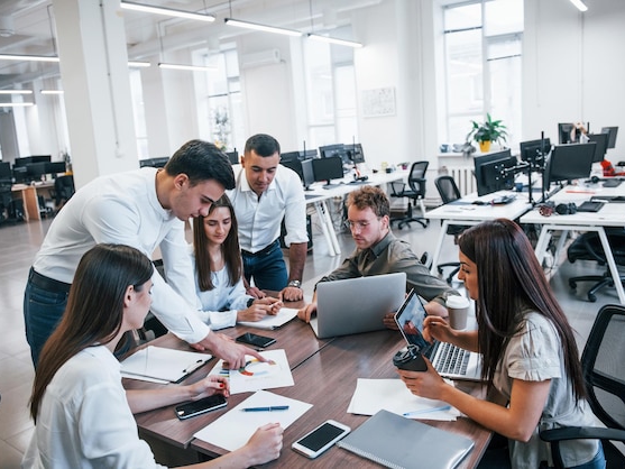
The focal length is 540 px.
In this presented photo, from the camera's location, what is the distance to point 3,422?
294 cm

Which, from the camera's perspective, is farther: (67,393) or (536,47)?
(536,47)

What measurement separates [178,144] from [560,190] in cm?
896

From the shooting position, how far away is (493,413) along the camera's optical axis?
136cm

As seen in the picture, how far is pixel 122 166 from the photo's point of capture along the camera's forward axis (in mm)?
5412

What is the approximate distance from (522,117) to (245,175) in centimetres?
657

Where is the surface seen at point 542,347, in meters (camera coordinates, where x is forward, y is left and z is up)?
(1.37, -0.59, -0.29)

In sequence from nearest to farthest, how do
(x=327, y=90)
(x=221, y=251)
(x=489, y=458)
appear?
(x=489, y=458) → (x=221, y=251) → (x=327, y=90)

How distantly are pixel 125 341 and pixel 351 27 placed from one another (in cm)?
862

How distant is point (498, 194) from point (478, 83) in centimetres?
379

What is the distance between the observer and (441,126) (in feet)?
30.2

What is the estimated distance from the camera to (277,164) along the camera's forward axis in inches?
113

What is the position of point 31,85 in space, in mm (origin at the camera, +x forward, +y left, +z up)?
(15385, 8092, 4289)

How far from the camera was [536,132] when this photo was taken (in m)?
8.15

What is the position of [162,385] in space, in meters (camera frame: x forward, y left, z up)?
(1.72, 0.48, -0.49)

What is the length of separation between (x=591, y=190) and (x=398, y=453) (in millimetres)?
5189

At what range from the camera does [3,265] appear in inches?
273

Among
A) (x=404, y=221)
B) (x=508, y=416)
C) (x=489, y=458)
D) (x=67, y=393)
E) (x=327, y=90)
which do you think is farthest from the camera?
(x=327, y=90)

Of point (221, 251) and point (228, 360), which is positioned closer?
point (228, 360)

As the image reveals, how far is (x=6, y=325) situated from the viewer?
4.60 meters

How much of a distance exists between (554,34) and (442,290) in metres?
7.00

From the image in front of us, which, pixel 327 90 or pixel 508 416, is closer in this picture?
pixel 508 416

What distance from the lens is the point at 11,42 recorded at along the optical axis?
39.6ft
